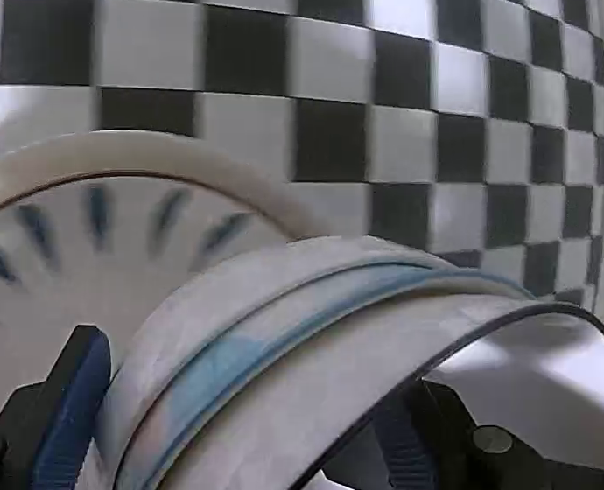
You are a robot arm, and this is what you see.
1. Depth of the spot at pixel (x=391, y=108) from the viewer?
Depth: 26.2 centimeters.
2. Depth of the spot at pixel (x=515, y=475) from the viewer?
Depth: 6.9 centimeters.
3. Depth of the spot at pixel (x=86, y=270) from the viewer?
Depth: 17.6 centimeters.
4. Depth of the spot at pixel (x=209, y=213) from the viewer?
Depth: 18.1 centimeters.
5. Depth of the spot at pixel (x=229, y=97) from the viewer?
Depth: 22.1 centimeters.
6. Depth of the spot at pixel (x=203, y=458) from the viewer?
Depth: 8.2 centimeters.
